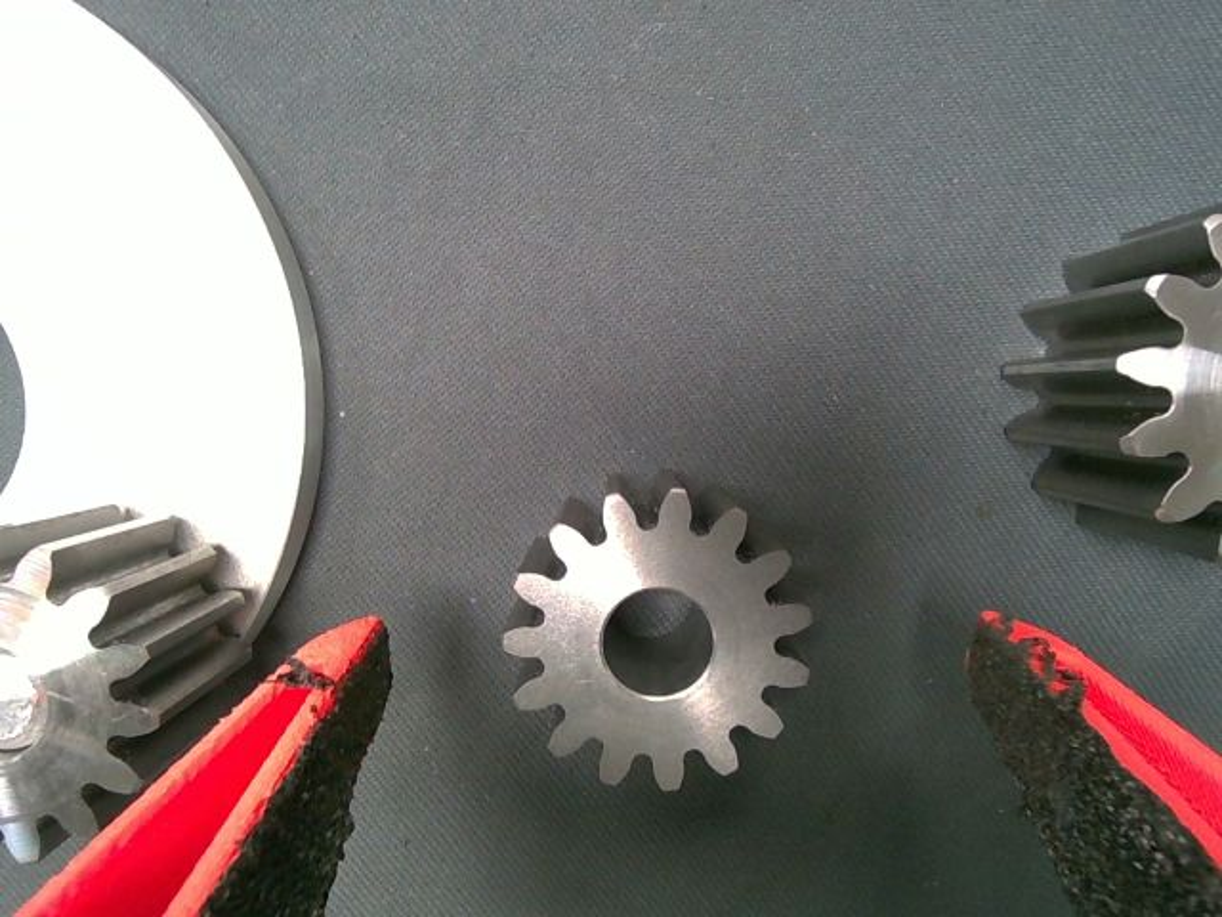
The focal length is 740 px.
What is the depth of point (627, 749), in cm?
9.7
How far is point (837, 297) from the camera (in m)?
0.12
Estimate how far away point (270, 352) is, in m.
0.11
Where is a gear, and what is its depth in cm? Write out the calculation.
Location: (669, 558)
Edges: (599, 742), (730, 509)
Apparent span = √((730 − 599)² + (742 − 509)²) = 267 px
Real span ≈ 3.5 cm
Distance = focal length × real span ÷ apparent span = 740 × 3.5 ÷ 267 = 9.7 cm
